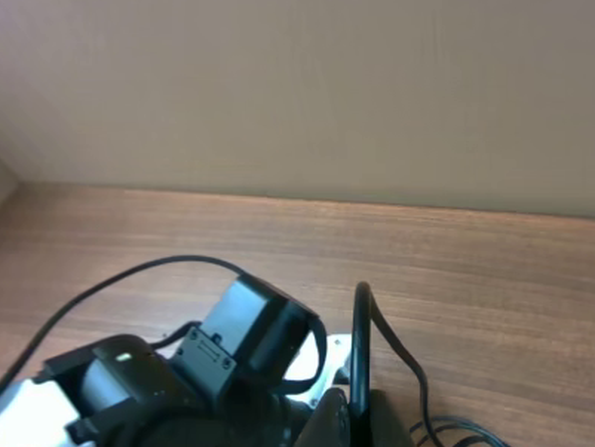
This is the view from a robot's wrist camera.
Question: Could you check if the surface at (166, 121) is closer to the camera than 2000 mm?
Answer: yes

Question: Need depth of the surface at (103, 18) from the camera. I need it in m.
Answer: Approximately 0.599 m.

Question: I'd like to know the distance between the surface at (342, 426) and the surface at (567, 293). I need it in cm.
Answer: It comes to 50.2 cm.

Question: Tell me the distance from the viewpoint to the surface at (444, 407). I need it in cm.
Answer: 45.8 cm or so.

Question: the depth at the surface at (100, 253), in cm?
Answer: Around 78.4 cm.

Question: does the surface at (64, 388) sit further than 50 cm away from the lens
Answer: no

